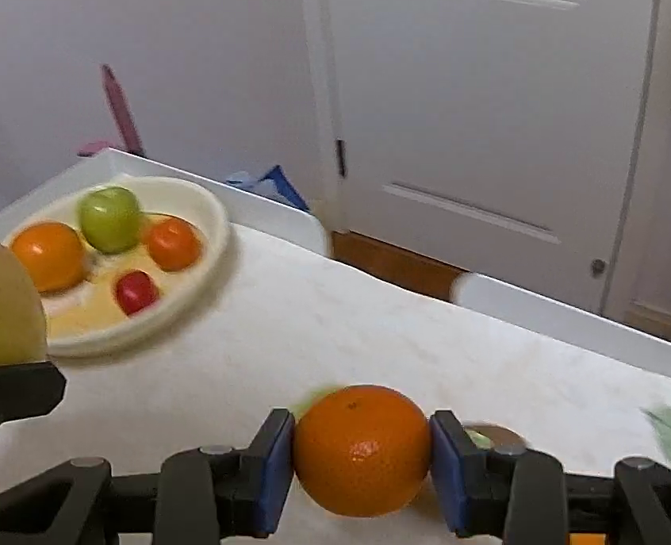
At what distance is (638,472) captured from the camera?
0.270ft

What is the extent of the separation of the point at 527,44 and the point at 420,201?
0.535 metres

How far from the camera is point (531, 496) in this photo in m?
0.080

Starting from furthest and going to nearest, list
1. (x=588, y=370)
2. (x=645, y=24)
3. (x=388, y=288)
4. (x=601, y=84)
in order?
1. (x=601, y=84)
2. (x=645, y=24)
3. (x=388, y=288)
4. (x=588, y=370)

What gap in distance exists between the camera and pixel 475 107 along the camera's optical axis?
4.134 ft

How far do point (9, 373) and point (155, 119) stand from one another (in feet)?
3.505

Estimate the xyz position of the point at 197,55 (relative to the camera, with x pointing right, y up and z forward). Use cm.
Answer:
(-29.2, 45.4, 116.3)

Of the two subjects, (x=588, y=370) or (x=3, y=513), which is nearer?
(x=3, y=513)

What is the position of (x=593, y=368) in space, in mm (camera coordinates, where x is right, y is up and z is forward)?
(151, -56, 320)

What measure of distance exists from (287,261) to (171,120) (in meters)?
0.857

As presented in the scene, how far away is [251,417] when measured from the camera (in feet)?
1.080

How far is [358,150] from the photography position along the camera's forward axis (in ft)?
5.071

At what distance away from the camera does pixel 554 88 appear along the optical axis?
111.6cm

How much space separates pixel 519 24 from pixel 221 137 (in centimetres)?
69.2

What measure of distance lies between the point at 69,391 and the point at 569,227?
118.5cm

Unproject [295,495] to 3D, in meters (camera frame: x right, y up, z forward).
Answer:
(-0.021, -0.113, 0.287)

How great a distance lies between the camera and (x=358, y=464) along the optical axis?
11.7cm

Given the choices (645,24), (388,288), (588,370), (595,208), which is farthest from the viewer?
(595,208)

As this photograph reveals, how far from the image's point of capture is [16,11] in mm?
806

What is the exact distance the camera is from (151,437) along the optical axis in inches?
12.75

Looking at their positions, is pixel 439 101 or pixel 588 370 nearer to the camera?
pixel 588 370

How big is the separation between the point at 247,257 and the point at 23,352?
277mm

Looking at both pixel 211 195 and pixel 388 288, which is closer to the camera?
pixel 388 288
